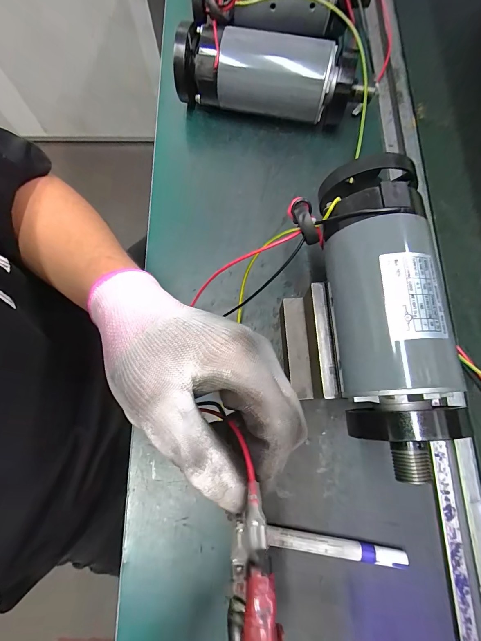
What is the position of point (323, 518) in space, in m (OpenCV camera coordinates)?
(0.079, 0.189, 0.300)

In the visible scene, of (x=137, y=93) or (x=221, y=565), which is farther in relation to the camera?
(x=137, y=93)

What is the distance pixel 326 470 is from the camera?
312 millimetres

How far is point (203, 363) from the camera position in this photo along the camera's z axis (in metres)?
0.153

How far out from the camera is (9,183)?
10.34 inches

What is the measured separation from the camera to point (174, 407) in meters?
0.149

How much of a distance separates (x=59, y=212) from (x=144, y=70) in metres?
1.070

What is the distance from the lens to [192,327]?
0.161 m

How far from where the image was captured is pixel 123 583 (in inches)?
11.24

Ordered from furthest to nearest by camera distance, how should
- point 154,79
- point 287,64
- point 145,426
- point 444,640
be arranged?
1. point 154,79
2. point 287,64
3. point 444,640
4. point 145,426

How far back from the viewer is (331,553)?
28.2 centimetres

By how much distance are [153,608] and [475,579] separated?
0.958 ft

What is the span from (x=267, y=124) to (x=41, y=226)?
1.003 ft

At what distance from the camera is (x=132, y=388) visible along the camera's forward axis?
0.507ft

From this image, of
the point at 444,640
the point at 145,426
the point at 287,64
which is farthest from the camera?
the point at 287,64

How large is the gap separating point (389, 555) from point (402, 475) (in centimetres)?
13.0

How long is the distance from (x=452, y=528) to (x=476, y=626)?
7.6 centimetres

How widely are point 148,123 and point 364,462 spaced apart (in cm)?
141.2

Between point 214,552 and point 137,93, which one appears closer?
point 214,552

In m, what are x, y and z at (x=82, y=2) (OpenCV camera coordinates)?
(-0.464, -0.937, 0.926)

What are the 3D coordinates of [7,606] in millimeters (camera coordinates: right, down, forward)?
(-251, 307, 339)

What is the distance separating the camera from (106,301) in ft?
0.632

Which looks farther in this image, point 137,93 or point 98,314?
point 137,93
